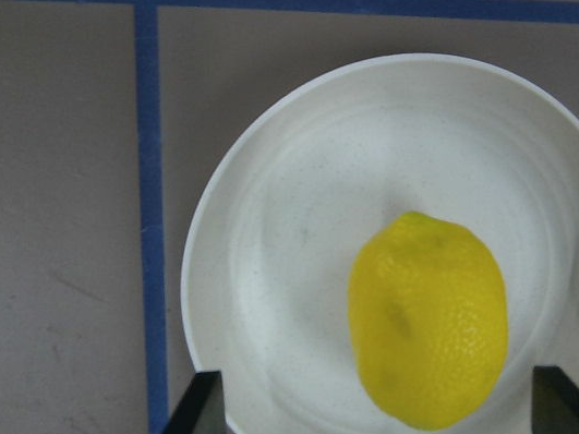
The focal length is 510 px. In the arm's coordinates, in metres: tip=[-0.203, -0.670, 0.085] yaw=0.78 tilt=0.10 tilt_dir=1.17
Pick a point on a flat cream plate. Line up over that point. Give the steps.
Flat cream plate: at (291, 264)
Spot straight below the gripper: (360, 343)
Gap right in the picture ≈ -0.025 m
Gap up in the picture ≈ 0.022 m
Picture right, in the arm's axes = (cos(yaw), sin(yaw)) = (cos(0.78), sin(0.78)) = (0.711, 0.703)
Picture up, in the arm's axes = (-sin(yaw), cos(yaw)) = (-0.703, 0.711)
Move = gap right × picture right + gap up × picture up = -0.025 × (0.711, 0.703) + 0.022 × (-0.703, 0.711) = (-0.033, -0.002) m
Goal = tip + move = (-0.203, -0.670) + (-0.033, -0.002) = (-0.236, -0.672) m
Distance to move = √((-0.033)² + (-0.002)²) = 0.033 m
Lined up already (within 0.02 m)? 0.033 ≥ 0.02, so no
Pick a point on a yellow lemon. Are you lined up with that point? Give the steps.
Yellow lemon: at (426, 317)
Spot straight below the gripper: (360, 343)
Gap right in the picture ≈ 0.022 m
Gap up in the picture ≈ 0.014 m
Picture right, in the arm's axes = (cos(yaw), sin(yaw)) = (cos(0.78), sin(0.78)) = (0.711, 0.703)
Picture up, in the arm's axes = (-sin(yaw), cos(yaw)) = (-0.703, 0.711)
Move = gap right × picture right + gap up × picture up = 0.022 × (0.711, 0.703) + 0.014 × (-0.703, 0.711) = (0.006, 0.025) m
Goal = tip + move = (-0.203, -0.670) + (0.006, 0.025) = (-0.197, -0.645) m
Distance to move = √(0.006² + 0.025²) = 0.026 m
Lined up (within 0.02 m)? 0.026 ≥ 0.02, so no
